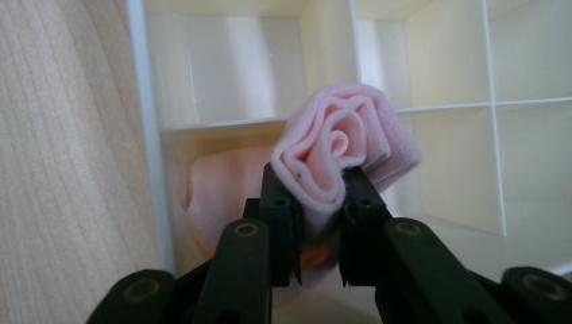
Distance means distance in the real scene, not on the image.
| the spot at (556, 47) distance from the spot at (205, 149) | 185 mm |
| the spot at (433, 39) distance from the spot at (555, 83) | 69 mm |
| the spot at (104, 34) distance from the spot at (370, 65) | 129 mm |
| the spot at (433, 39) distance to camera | 149 mm |
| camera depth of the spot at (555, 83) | 153 mm |
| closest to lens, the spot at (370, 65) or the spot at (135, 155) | the spot at (135, 155) |
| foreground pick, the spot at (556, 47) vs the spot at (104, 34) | the spot at (104, 34) |
